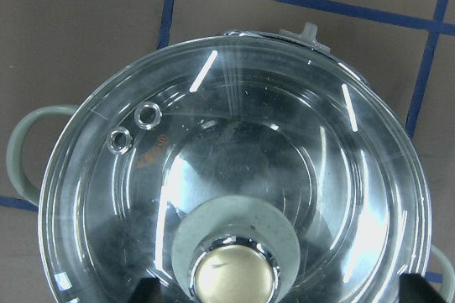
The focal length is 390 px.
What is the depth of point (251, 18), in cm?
35.0
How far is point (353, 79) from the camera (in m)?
0.23
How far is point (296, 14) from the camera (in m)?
0.35
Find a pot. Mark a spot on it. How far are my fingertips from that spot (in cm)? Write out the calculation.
Where the fingertips would meet: pixel (278, 285), depth ~ 16.0 cm
Pot: pixel (234, 222), depth ~ 19.9 cm
Forward = object depth - fingertip depth = 19.9 - 16.0 = 3.9 cm
Right of the fingertips ~ -2.0 cm
Down from the fingertips ~ -1.8 cm
Straight-line distance = sqrt(forward**2 + right**2 + down**2) = sqrt(3.9**2 + (-2.0)**2 + (-1.8)**2) = 4.7 cm
